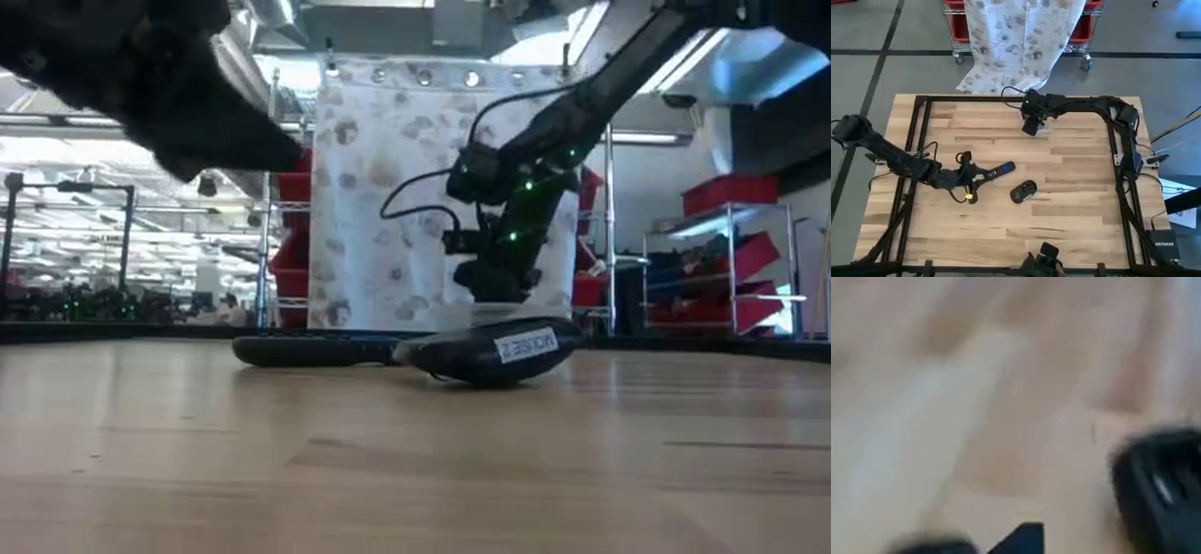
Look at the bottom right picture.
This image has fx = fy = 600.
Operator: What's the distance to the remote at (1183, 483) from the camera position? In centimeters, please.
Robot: Looks like 27.1 cm.
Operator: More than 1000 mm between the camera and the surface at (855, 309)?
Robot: Nope.
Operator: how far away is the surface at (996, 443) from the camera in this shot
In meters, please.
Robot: Somewhere near 0.343 m.
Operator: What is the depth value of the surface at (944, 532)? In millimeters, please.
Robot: Roughly 294 mm from the viewpoint.
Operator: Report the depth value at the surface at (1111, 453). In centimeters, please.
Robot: About 33.2 cm.
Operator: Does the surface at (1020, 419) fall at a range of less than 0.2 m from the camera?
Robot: Nope.
